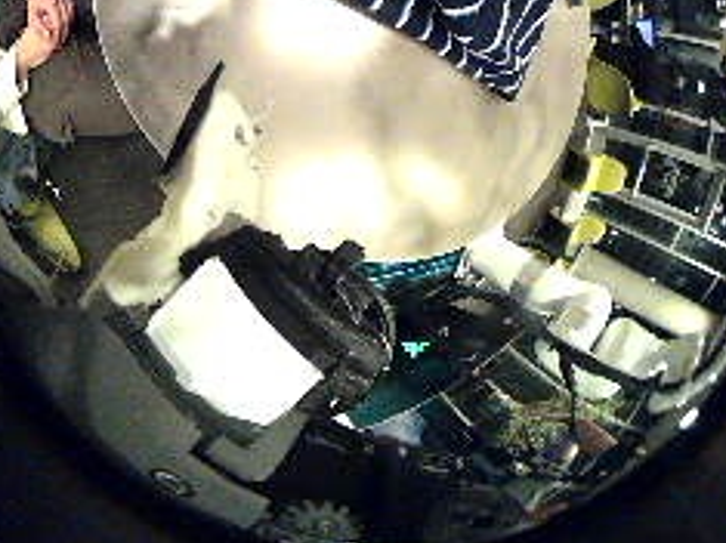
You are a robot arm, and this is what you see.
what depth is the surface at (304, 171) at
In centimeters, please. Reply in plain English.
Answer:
Along the camera's viewing axis, the surface at (304, 171) is 17.6 cm out.
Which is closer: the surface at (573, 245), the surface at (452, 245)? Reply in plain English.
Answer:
Between the surface at (573, 245) and the surface at (452, 245), the one that comes first in depth is the surface at (452, 245).
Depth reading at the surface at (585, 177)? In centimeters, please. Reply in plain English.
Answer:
The scene depth at the surface at (585, 177) is 193.0 cm.
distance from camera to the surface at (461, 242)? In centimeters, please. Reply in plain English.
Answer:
The range from the camera to the surface at (461, 242) is 36.1 cm.
